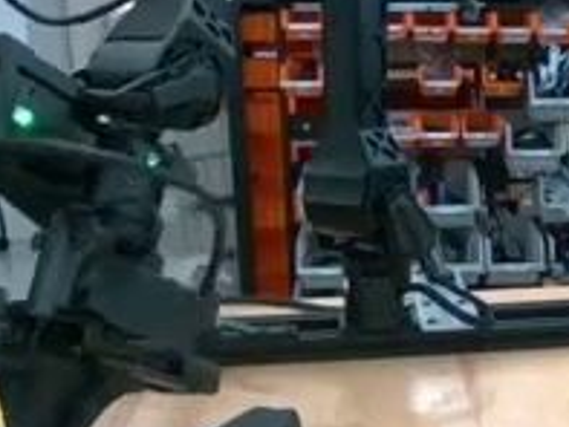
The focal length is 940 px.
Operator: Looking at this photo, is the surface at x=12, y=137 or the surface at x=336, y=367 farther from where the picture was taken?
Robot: The surface at x=336, y=367
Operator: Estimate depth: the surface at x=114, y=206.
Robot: 54.6 cm
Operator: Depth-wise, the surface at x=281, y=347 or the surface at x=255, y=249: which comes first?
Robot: The surface at x=281, y=347
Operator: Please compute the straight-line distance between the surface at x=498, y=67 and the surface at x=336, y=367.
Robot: 166.6 cm
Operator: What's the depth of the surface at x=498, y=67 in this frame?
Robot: 223.9 cm
